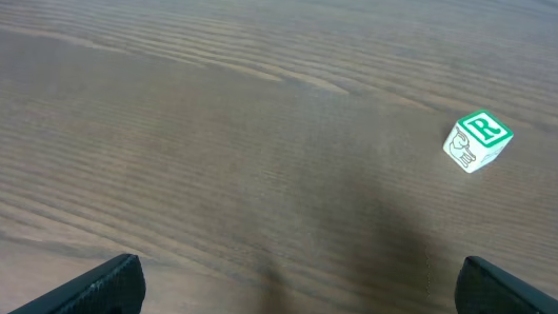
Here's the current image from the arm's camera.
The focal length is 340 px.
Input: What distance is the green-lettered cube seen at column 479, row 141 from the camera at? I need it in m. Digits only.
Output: 0.23
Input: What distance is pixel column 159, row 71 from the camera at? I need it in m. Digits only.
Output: 0.32
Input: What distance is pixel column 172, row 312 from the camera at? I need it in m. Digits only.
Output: 0.20
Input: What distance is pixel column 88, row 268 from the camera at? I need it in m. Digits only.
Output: 0.21
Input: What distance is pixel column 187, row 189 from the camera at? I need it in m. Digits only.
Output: 0.24
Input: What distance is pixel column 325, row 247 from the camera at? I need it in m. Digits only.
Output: 0.22
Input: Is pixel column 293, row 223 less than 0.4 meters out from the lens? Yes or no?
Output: Yes.
